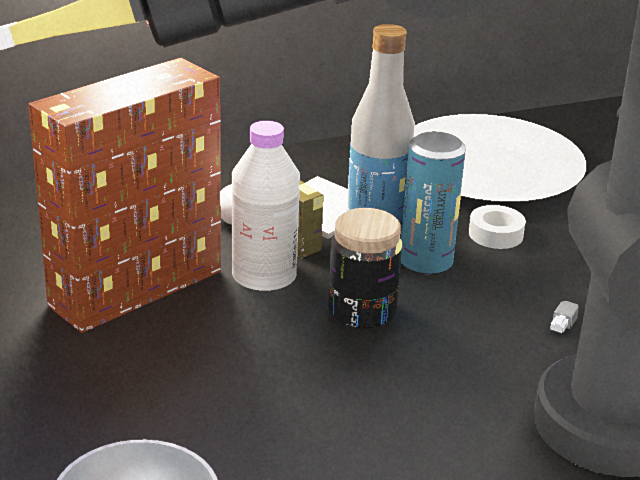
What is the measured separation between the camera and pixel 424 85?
4.826 ft

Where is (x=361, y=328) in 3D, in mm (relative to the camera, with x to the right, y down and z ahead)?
(38, 80, 1095)

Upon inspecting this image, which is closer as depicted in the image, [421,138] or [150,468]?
[150,468]

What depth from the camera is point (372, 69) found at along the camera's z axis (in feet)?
3.652

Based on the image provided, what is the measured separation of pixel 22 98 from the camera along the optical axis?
1.285 metres

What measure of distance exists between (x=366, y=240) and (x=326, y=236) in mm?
188

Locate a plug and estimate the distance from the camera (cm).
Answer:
(564, 316), 110.1 cm

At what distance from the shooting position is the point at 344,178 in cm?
134.0

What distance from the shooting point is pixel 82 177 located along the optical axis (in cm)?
99.9

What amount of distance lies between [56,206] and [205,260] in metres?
0.173

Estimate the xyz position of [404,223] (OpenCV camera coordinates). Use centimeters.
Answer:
(8.2, -1.6, 116.3)

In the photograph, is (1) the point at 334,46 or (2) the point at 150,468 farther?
(1) the point at 334,46

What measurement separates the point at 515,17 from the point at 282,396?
0.672 metres

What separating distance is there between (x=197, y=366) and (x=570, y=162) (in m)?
0.540

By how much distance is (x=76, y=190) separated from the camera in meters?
1.001

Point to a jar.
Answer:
(365, 268)

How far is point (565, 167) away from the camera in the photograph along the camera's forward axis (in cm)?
135.3

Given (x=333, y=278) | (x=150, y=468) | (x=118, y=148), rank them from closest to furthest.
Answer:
(x=150, y=468)
(x=118, y=148)
(x=333, y=278)

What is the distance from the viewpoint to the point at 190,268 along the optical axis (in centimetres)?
113.4
